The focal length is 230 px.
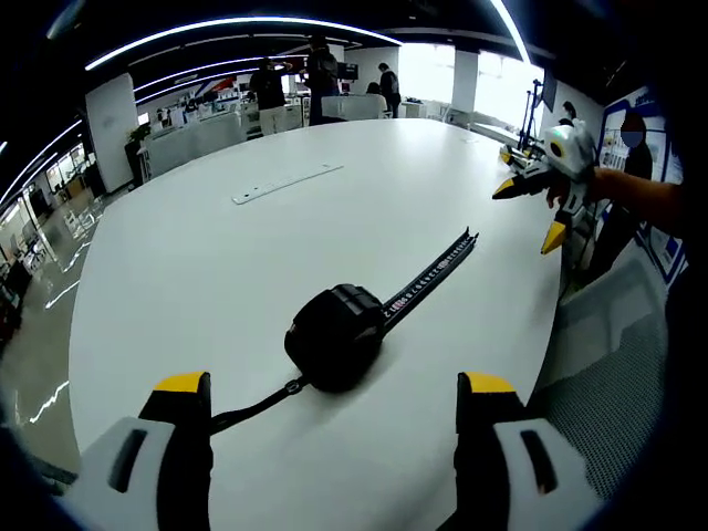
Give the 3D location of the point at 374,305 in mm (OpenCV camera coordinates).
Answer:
(21, 27, 173)

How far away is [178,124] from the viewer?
10.530 feet

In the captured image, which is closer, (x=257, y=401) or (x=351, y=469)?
(x=351, y=469)

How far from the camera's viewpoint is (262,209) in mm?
419

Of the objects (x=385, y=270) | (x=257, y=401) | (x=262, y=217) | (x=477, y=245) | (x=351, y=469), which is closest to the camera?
(x=351, y=469)

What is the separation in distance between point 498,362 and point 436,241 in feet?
0.699

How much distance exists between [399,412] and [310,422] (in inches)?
3.19

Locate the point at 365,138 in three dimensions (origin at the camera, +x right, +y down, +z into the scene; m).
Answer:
(0.077, -0.538, 0.848)

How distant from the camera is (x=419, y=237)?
0.364m

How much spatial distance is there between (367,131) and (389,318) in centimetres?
104.0

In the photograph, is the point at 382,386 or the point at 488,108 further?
the point at 488,108

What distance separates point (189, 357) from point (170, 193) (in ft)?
1.884

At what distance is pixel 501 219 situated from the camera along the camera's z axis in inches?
16.93

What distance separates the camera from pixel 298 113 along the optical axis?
9.115 feet

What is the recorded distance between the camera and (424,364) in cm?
21.5

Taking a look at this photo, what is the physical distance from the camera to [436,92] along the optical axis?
4.480 m

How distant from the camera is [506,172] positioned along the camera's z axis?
28.96 inches

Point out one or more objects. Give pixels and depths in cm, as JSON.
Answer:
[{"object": "case", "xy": [335, 335], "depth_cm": 15.4}]
